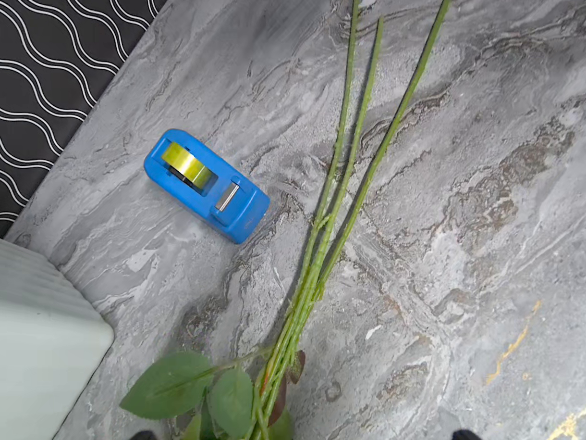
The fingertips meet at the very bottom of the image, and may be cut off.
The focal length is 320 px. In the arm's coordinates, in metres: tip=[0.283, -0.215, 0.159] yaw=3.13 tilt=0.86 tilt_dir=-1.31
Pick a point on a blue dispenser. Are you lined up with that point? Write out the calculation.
Blue dispenser: at (205, 183)
Going straight down, the gripper lands at: (372, 402)
Gap right in the picture ≈ -0.125 m
Gap up in the picture ≈ 0.164 m
Picture right, in the arm's axes = (cos(yaw), sin(yaw)) = (cos(3.13), sin(3.13)) = (-1.000, 0.012)
Picture up, in the arm's axes = (-sin(yaw), cos(yaw)) = (-0.012, -1.000)
Move = gap right × picture right + gap up × picture up = -0.125 × (-1.000, 0.012) + 0.164 × (-0.012, -1.000) = (0.123, -0.166) m
Target = tip + move = (0.283, -0.215) + (0.123, -0.166) = (0.406, -0.381) m
Distance to move = √(0.123² + (-0.166)²) = 0.207 m
Lined up (within 0.02 m)? 0.207 ≥ 0.02, so no
